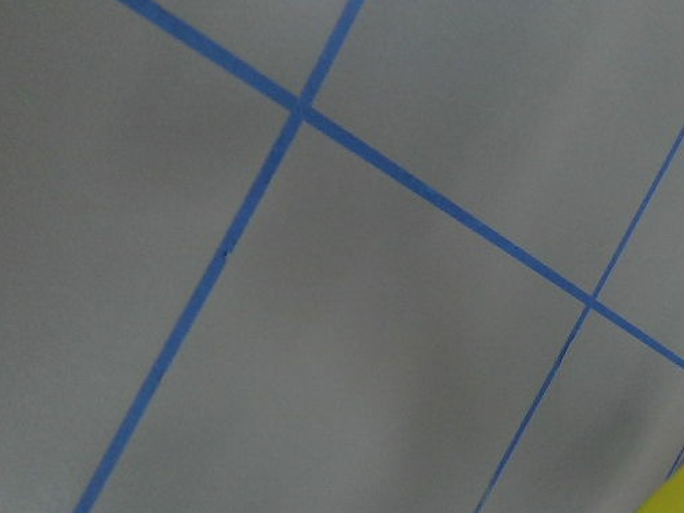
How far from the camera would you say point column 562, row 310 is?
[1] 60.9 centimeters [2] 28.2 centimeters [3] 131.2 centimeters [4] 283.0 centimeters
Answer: 1
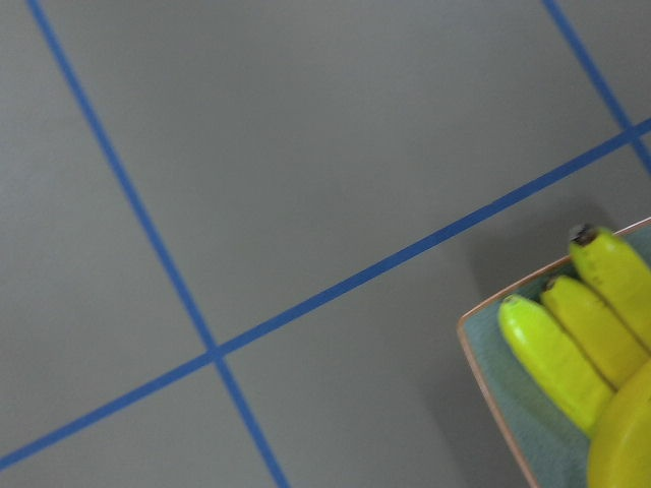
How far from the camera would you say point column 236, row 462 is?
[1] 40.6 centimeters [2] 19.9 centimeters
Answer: 1
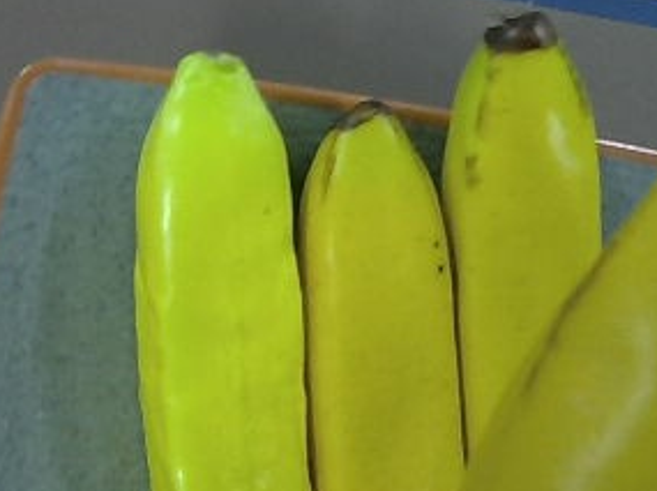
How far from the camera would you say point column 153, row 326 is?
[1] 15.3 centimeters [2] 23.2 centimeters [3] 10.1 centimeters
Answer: 2
